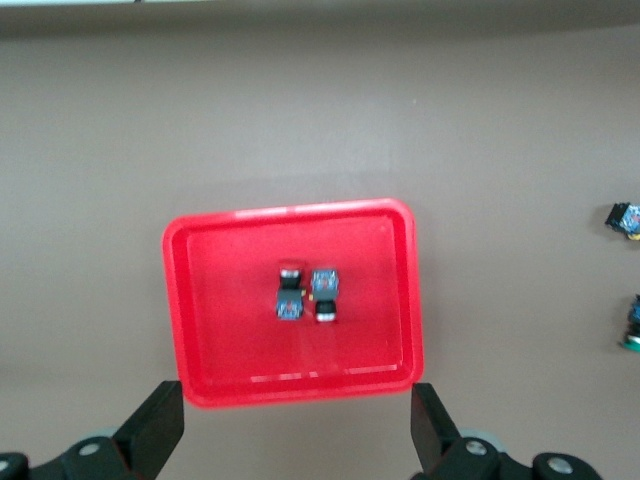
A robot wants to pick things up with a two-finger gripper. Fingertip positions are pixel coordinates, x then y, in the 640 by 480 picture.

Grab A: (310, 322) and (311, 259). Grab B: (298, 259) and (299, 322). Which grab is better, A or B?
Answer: B

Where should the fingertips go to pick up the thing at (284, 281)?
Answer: [[271, 288], [312, 292]]

